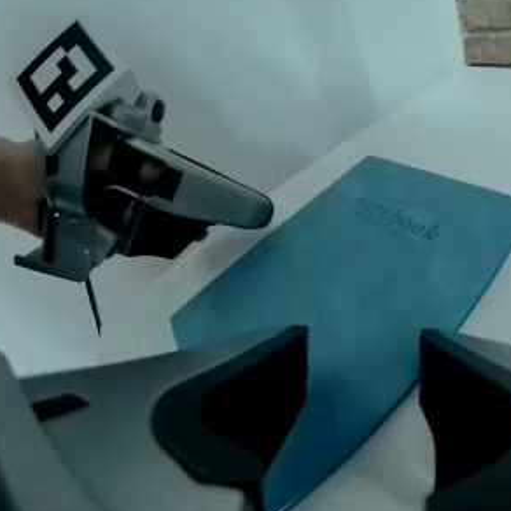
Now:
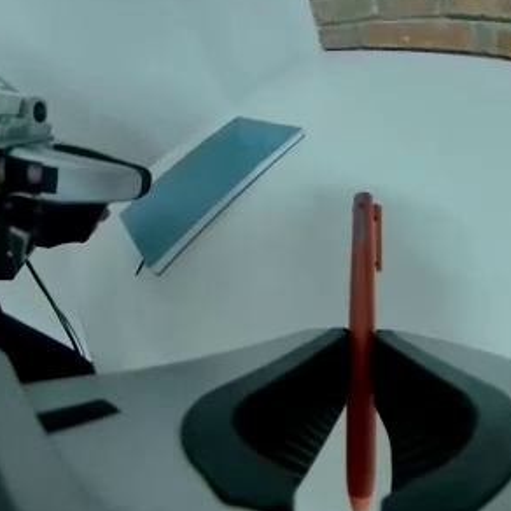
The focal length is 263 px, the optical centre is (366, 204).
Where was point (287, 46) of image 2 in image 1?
[427, 55]
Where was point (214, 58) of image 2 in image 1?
[333, 62]
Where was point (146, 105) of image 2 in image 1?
[229, 123]
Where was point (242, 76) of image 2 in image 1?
[368, 91]
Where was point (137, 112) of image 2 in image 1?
[215, 133]
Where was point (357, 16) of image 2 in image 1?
out of view
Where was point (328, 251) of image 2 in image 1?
out of view
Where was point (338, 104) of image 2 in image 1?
out of view
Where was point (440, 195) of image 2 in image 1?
out of view
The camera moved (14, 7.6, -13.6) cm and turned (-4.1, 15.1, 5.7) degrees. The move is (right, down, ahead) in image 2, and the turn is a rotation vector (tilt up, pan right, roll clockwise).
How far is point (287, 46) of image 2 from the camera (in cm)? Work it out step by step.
Same point in image 1: (427, 55)
Lens distortion: too large to triangulate
Depth ≈ 50.0 cm
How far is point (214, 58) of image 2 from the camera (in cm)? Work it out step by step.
Same point in image 1: (333, 62)
Lens distortion: too large to triangulate
Depth ≈ 40.6 cm
